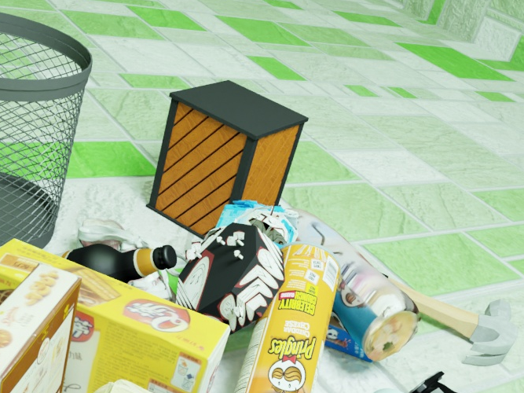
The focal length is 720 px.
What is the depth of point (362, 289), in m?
0.81
